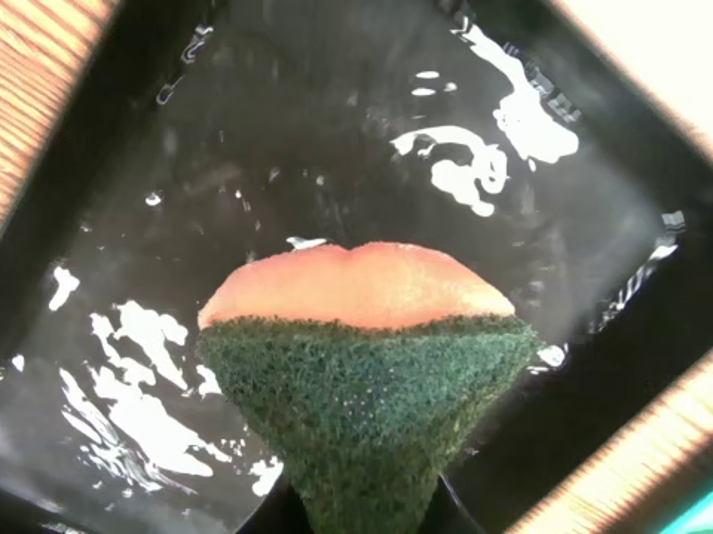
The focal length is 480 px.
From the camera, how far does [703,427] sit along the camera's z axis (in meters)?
0.206

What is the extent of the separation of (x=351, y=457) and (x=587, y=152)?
137mm

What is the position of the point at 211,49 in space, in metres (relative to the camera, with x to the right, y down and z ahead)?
(-0.044, -0.066, 0.146)

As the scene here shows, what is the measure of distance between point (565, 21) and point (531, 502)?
0.517 ft

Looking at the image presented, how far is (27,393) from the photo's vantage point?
18.7cm

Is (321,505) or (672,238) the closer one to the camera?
(321,505)

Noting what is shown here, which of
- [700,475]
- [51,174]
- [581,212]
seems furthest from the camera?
[700,475]

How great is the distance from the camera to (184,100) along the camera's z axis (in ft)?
0.495

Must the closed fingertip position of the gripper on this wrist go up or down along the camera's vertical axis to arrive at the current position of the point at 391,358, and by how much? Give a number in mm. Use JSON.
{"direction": "up", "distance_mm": 21}

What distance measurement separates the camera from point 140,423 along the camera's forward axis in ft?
0.634

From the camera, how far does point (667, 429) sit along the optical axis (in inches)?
8.09

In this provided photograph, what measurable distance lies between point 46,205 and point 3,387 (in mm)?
84

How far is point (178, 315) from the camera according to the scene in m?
0.177

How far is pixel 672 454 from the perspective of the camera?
210 millimetres

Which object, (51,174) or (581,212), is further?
(581,212)

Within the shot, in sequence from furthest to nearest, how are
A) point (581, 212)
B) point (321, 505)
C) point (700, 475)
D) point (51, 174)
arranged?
point (700, 475)
point (581, 212)
point (51, 174)
point (321, 505)

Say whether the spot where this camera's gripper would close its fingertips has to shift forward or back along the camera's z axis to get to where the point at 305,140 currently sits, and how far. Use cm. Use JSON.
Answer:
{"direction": "forward", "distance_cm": 6.1}

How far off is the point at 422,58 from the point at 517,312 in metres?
0.096

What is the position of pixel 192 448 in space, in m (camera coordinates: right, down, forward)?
(-0.068, 0.075, 0.199)

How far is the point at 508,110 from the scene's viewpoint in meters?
0.154

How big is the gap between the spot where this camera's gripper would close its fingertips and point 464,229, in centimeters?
9.5

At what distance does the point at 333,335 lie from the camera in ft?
0.221

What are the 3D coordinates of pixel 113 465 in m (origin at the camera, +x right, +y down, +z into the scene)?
(-0.101, 0.083, 0.200)

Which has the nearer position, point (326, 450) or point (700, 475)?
point (326, 450)

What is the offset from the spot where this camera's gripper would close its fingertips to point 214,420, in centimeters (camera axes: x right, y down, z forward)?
(-5.7, 2.8, 9.9)

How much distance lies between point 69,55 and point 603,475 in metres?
0.263

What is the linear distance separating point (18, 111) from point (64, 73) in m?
0.021
